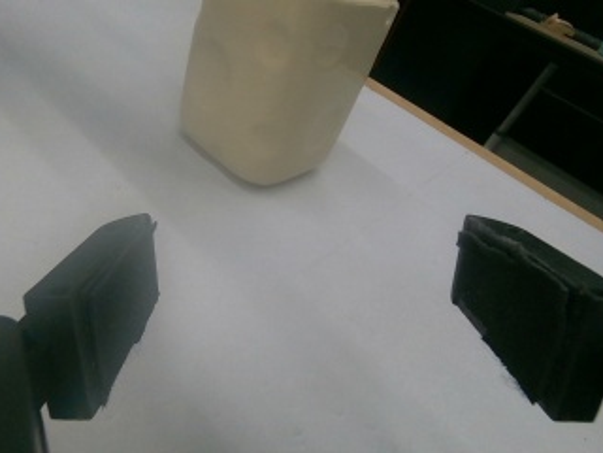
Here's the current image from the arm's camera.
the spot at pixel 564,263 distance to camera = 7.9 centimeters
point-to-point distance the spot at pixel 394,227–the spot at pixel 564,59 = 94.9 centimeters
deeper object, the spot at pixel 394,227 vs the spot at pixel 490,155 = the spot at pixel 490,155
